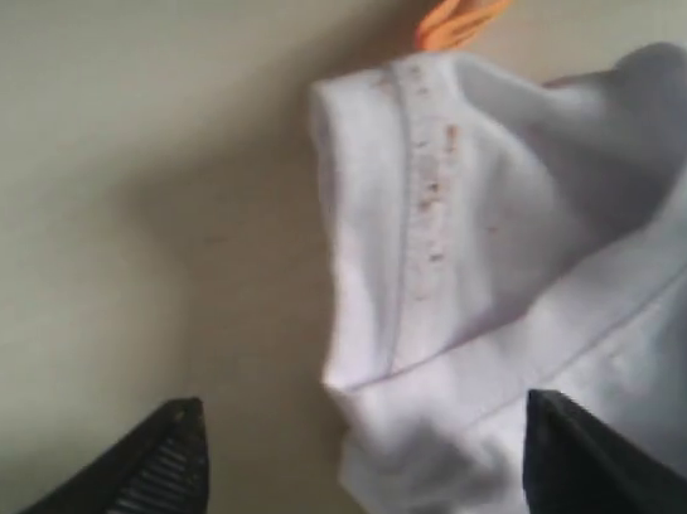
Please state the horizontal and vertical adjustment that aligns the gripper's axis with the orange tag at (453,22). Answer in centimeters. 2.3 centimeters right, 7.6 centimeters up
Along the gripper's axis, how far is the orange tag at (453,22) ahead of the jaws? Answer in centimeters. about 7.2 centimeters
